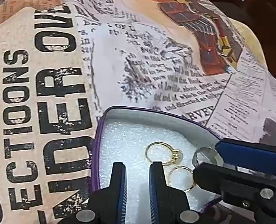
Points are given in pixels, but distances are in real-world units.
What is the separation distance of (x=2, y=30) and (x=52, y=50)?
6.0 centimetres

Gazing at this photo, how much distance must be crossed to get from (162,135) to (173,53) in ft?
0.431

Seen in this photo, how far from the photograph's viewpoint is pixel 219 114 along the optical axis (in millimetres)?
225

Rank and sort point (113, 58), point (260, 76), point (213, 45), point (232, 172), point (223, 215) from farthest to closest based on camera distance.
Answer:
point (213, 45), point (260, 76), point (113, 58), point (223, 215), point (232, 172)

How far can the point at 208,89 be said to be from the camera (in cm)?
25.7

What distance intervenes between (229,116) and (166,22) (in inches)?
8.18

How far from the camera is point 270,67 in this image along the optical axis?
4.806 ft

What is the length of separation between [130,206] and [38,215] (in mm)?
60

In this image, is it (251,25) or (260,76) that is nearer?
(260,76)

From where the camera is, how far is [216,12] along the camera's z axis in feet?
1.452

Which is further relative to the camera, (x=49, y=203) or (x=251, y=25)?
(x=251, y=25)

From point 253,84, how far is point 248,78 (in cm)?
1.7

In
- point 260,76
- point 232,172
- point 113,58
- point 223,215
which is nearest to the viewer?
point 232,172

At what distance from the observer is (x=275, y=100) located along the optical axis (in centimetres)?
25.2

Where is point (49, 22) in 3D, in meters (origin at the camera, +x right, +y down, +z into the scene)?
(-0.091, -0.092, 0.225)

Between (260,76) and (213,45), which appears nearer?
(260,76)

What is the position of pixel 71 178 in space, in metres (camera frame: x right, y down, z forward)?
(-0.046, 0.046, 0.158)

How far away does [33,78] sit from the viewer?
0.188m

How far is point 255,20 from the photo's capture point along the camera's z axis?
1816 mm

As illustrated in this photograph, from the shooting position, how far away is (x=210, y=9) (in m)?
0.465

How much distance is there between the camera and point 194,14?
0.407 metres

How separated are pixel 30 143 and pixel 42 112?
0.090 ft

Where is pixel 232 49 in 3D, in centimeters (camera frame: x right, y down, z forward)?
(14.6, -9.7, 34.6)
